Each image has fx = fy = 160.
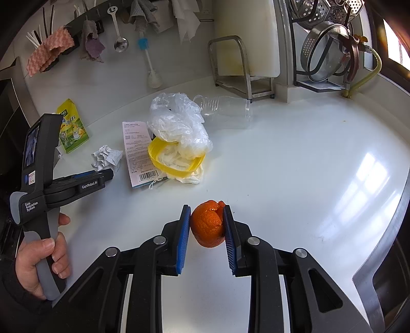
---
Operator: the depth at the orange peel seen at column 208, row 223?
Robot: Roughly 9.9 cm
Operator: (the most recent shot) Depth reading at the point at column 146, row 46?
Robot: Roughly 33.1 cm
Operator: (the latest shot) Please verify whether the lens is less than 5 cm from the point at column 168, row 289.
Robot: No
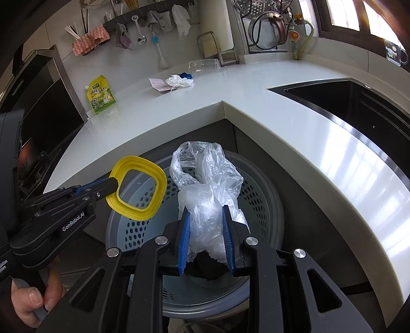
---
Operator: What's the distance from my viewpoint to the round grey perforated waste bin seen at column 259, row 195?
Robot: Roughly 22.6 cm
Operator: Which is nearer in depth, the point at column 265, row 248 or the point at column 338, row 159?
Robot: The point at column 265, row 248
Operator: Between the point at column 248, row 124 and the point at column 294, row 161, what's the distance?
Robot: Roughly 9.0 cm
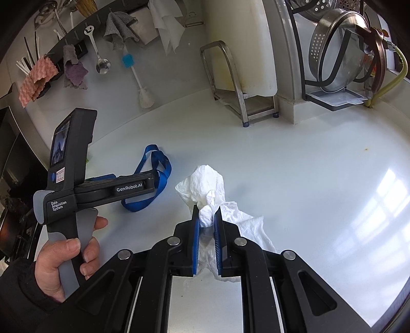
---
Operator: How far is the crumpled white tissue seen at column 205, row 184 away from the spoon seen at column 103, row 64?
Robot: Roughly 42.9 cm
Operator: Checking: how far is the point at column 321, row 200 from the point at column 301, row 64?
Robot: Roughly 21.8 cm
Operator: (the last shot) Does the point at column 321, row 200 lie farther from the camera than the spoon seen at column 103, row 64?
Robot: No
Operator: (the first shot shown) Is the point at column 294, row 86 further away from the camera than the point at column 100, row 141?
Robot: No
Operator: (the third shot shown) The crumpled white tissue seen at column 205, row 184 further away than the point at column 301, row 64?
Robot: No
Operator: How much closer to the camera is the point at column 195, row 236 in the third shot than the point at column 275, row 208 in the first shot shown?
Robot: 7.0 cm
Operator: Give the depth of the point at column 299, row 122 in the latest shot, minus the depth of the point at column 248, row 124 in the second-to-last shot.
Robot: 4.2 cm
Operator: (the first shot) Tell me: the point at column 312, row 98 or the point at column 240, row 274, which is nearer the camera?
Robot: The point at column 240, row 274
